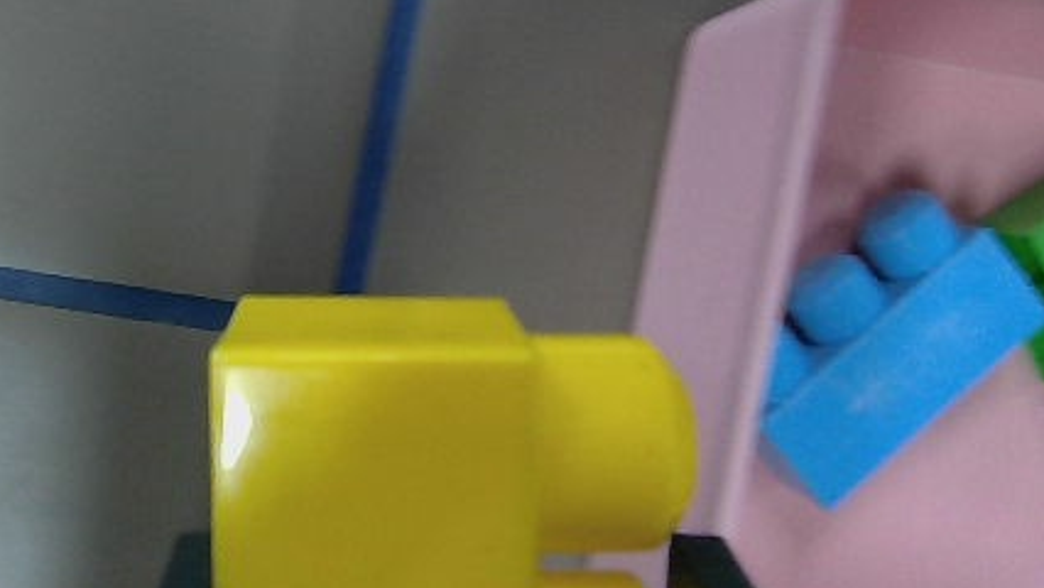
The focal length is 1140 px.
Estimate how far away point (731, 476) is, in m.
0.280
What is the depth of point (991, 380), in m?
0.398
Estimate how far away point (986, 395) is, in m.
0.397
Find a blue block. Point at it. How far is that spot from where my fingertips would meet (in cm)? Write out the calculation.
Where the fingertips would meet: pixel (462, 581), depth ≈ 16.0 cm
Blue block: pixel (942, 327), depth ≈ 36.2 cm
Ahead = object depth - fingertip depth = 36.2 - 16.0 = 20.2 cm
Right of the fingertips ≈ 16.9 cm
Down from the fingertips ≈ -0.9 cm
Distance = sqrt(ahead^2 + right^2 + down^2) = sqrt(20.2^2 + 16.9^2 + (-0.9)^2) = 26.4 cm
